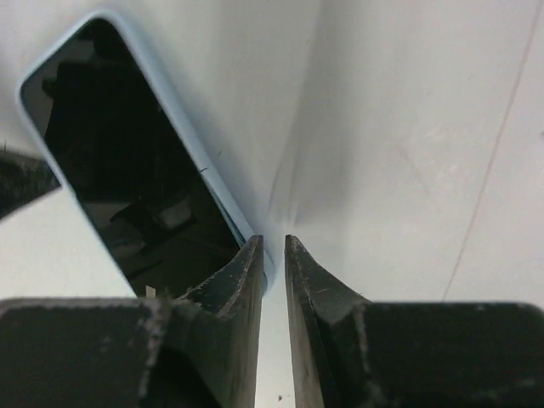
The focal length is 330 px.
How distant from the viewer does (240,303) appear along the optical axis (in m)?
0.077

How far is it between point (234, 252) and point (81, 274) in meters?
0.108

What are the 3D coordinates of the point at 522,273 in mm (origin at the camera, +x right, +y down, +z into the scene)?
(106, 29, 141)

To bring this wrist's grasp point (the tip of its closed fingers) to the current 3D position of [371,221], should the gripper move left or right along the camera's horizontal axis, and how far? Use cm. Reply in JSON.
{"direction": "right", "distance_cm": 4.4}

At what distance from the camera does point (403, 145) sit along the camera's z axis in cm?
13.9

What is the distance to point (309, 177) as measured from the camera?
0.498 feet

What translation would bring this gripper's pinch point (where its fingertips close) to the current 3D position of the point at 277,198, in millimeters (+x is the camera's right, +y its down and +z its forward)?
(2, -21, 9)

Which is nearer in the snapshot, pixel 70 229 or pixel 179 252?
pixel 179 252

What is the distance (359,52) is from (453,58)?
35mm

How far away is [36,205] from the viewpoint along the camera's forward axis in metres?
0.195

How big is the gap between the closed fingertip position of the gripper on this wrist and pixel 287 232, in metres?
0.015

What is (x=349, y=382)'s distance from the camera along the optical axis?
40 mm

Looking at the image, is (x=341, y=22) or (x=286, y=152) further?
(x=286, y=152)

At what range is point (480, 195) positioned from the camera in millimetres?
137

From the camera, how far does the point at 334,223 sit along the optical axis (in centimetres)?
15.5

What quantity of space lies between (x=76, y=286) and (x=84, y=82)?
124 millimetres

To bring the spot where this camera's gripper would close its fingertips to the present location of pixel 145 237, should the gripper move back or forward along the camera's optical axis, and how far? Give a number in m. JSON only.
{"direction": "forward", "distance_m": 0.022}

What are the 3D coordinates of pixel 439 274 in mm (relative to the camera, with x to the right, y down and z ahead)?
(74, 31, 150)

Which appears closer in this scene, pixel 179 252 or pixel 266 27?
pixel 266 27

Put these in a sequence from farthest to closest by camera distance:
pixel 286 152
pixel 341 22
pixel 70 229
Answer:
pixel 70 229 → pixel 286 152 → pixel 341 22

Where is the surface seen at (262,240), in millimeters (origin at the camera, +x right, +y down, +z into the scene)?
(-6, 15, 152)

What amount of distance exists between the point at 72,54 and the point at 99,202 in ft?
0.234

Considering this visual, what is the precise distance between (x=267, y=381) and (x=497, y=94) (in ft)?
0.592

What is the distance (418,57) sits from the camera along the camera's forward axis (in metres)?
0.128

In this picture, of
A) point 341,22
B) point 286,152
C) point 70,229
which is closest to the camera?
point 341,22

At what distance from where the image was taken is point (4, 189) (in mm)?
152

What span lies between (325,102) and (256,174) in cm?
4.5
